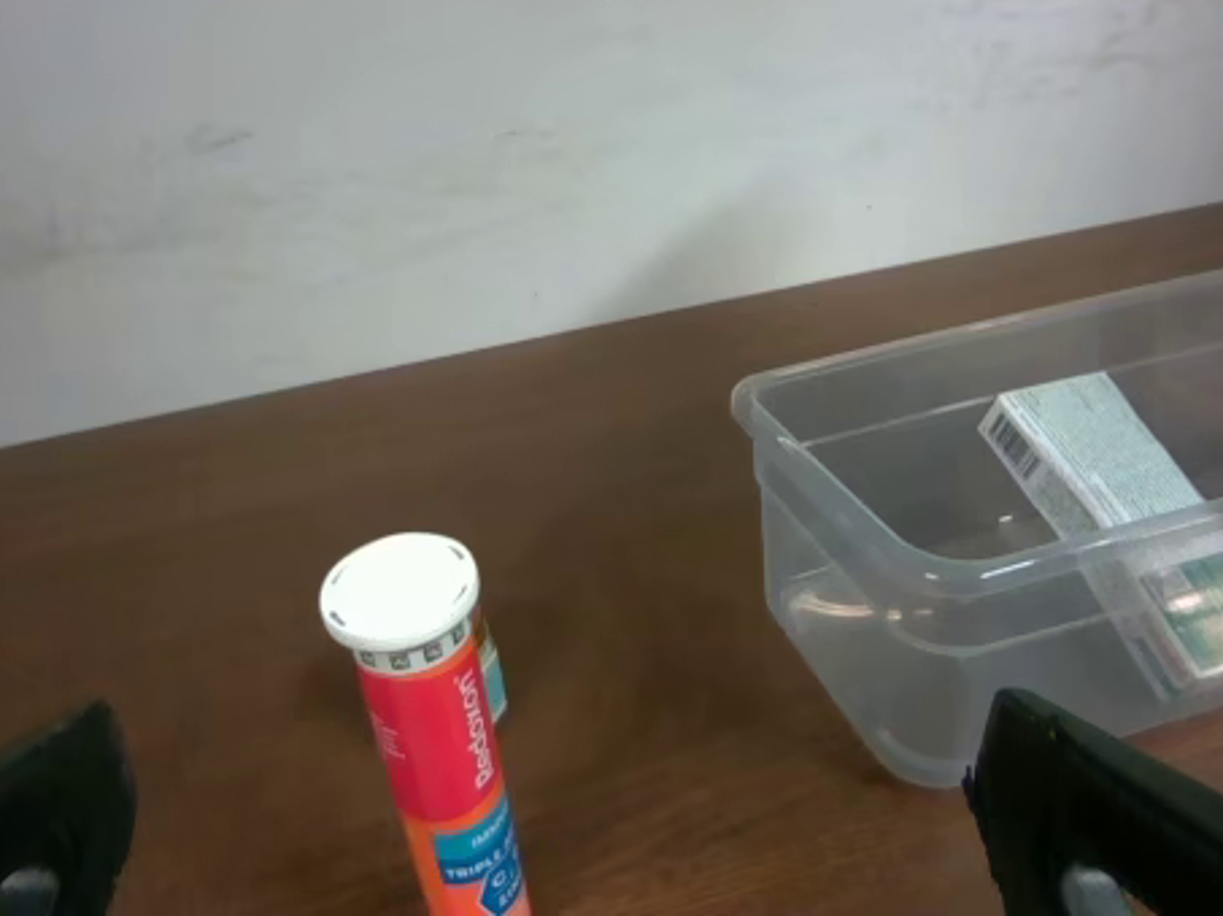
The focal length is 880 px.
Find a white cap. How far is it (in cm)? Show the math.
Pixel: (400, 590)
Endpoints: (322, 617), (473, 567)
Size in pixels = √((473 − 322)² + (617 − 567)²) = 159 px
Actual size ≈ 3.3 cm
Distance = focal length × actual size ÷ size in pixels = 880 × 3.3 ÷ 159 = 18.3 cm
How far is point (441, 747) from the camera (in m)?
0.192
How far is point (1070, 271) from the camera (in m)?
0.646
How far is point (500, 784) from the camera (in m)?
0.212
